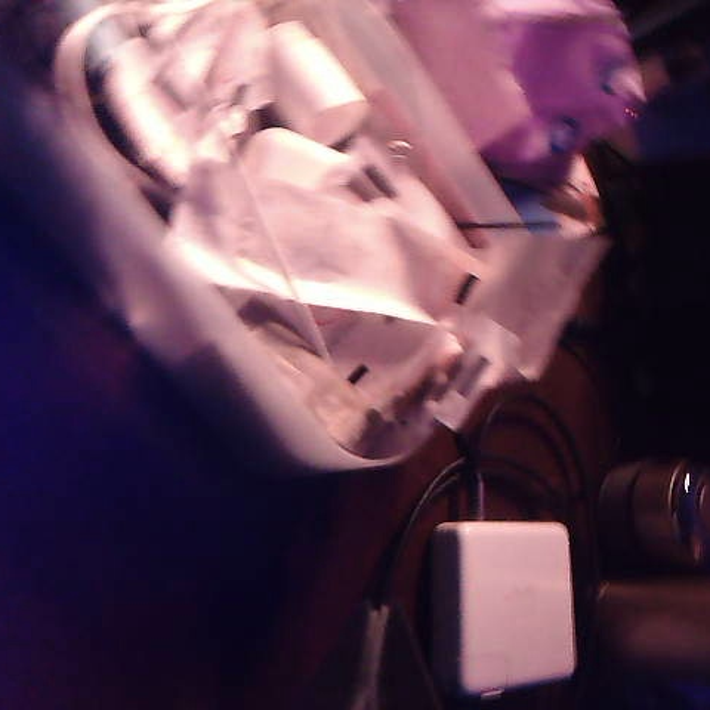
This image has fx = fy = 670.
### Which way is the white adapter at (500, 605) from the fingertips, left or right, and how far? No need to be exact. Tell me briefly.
Maybe 35 millimetres right.

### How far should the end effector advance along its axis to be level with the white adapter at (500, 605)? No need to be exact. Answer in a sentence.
I'd say 164 millimetres.

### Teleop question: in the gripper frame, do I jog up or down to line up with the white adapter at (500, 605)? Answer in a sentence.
Move down.

